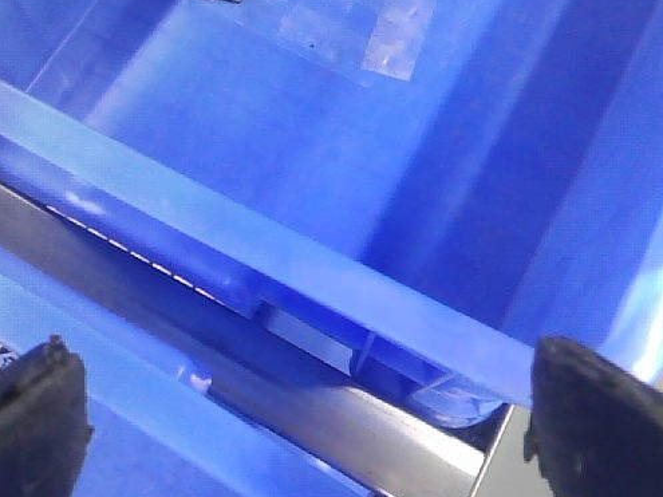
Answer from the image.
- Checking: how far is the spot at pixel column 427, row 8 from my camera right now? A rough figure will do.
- Somewhere near 0.40 meters.
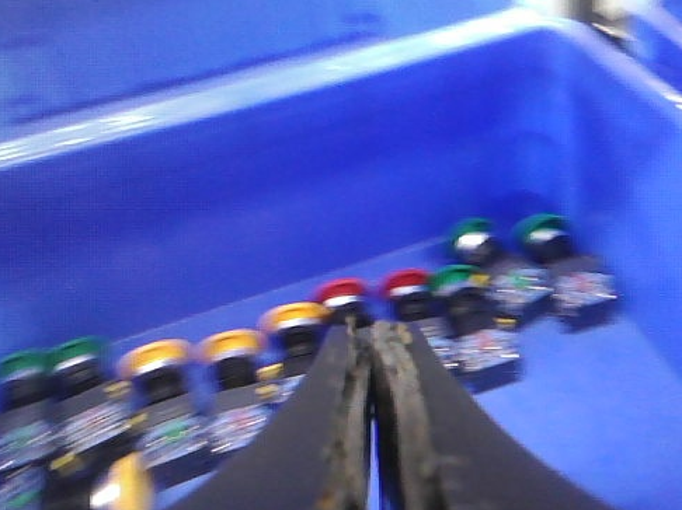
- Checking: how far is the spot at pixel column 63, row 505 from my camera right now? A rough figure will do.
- Somewhere near 0.37 meters.
